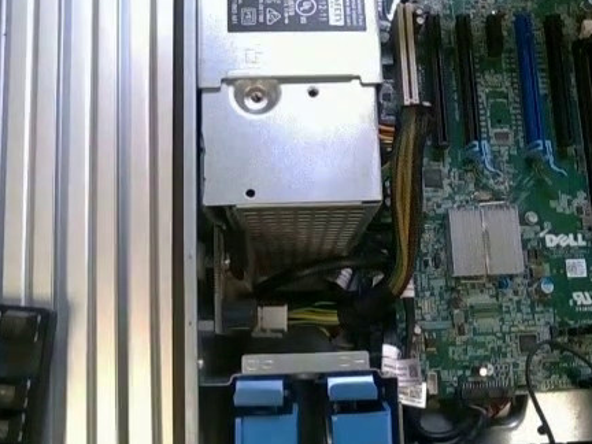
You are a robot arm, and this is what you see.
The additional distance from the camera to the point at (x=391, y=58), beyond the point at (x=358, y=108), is 15.8 centimetres.
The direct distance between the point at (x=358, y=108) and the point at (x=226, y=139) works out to 4.7 centimetres.
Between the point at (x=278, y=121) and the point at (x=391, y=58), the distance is 18.7 centimetres.
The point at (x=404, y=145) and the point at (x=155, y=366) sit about 20.5 centimetres from each other.
